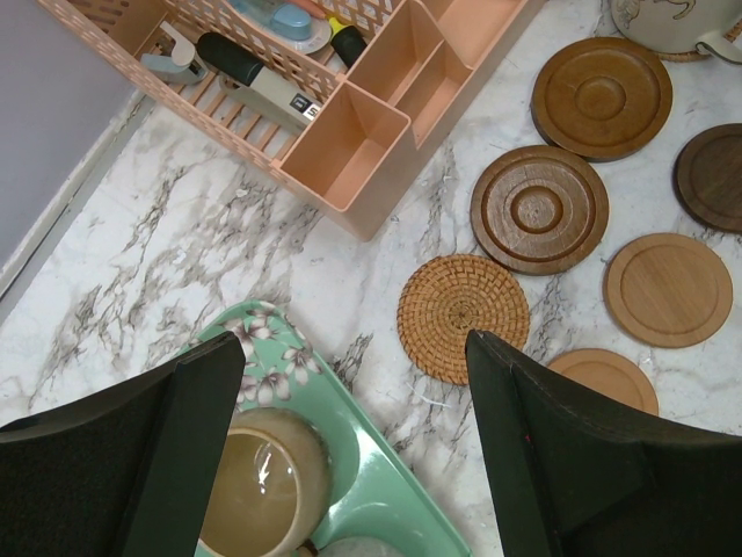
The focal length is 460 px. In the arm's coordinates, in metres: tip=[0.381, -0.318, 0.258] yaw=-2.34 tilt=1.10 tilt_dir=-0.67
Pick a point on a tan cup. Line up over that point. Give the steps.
Tan cup: at (269, 501)
Where the gripper would land: (419, 366)
Gap right in the image ~ -0.121 m
Gap up in the image ~ -0.106 m
Image right, in the arm's axes = (cos(yaw), sin(yaw)) = (cos(-2.34), sin(-2.34)) = (-0.696, -0.718)
Image up, in the arm's axes = (-sin(yaw), cos(yaw)) = (0.718, -0.696)
Move = gap right * image right + gap up * image up = -0.121 * (-0.696, -0.718) + (-0.106) * (0.718, -0.696) = (0.008, 0.161) m
Goal = tip + move = (0.381, -0.318) + (0.008, 0.161) = (0.389, -0.157) m
Distance to move = sqrt(0.008**2 + 0.161**2) = 0.161 m
Lined up before moving (within 0.02 m)? 0.161 >= 0.02, so no
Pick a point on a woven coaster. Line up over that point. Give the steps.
Woven coaster: at (457, 295)
Where the gripper would land: (419, 366)
Gap right in the image ~ 0.033 m
Gap up in the image ~ 0.057 m
Image right, in the arm's axes = (cos(yaw), sin(yaw)) = (cos(-2.34), sin(-2.34)) = (-0.696, -0.718)
Image up, in the arm's axes = (-sin(yaw), cos(yaw)) = (0.718, -0.696)
Move = gap right * image right + gap up * image up = 0.033 * (-0.696, -0.718) + 0.057 * (0.718, -0.696) = (0.018, -0.063) m
Goal = tip + move = (0.381, -0.318) + (0.018, -0.063) = (0.399, -0.381) m
Distance to move = sqrt(0.018**2 + (-0.063)**2) = 0.066 m
Lined up before moving (within 0.02 m)? 0.066 >= 0.02, so no
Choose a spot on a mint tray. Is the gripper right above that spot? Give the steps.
Mint tray: at (379, 501)
Where the gripper would land: (419, 366)
Gap right in the image ~ -0.035 m
Gap up in the image ~ -0.106 m
Image right, in the arm's axes = (cos(yaw), sin(yaw)) = (cos(-2.34), sin(-2.34)) = (-0.696, -0.718)
Image up, in the arm's axes = (-sin(yaw), cos(yaw)) = (0.718, -0.696)
Move = gap right * image right + gap up * image up = -0.035 * (-0.696, -0.718) + (-0.106) * (0.718, -0.696) = (-0.052, 0.099) m
Goal = tip + move = (0.381, -0.318) + (-0.052, 0.099) = (0.329, -0.219) m
Distance to move = sqrt((-0.052)**2 + 0.099**2) = 0.112 m
Lined up (within 0.02 m)? 0.112 >= 0.02, so no
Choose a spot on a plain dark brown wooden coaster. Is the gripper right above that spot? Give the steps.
Plain dark brown wooden coaster: at (601, 101)
Where the gripper would land: (419, 366)
Gap right in the image ~ 0.159 m
Gap up in the image ~ 0.217 m
Image right, in the arm's axes = (cos(yaw), sin(yaw)) = (cos(-2.34), sin(-2.34)) = (-0.696, -0.718)
Image up, in the arm's axes = (-sin(yaw), cos(yaw)) = (0.718, -0.696)
Move = gap right * image right + gap up * image up = 0.159 * (-0.696, -0.718) + 0.217 * (0.718, -0.696) = (0.045, -0.265) m
Goal = tip + move = (0.381, -0.318) + (0.045, -0.265) = (0.426, -0.583) m
Distance to move = sqrt(0.045**2 + (-0.265)**2) = 0.269 m
Lined up (within 0.02 m)? 0.269 >= 0.02, so no
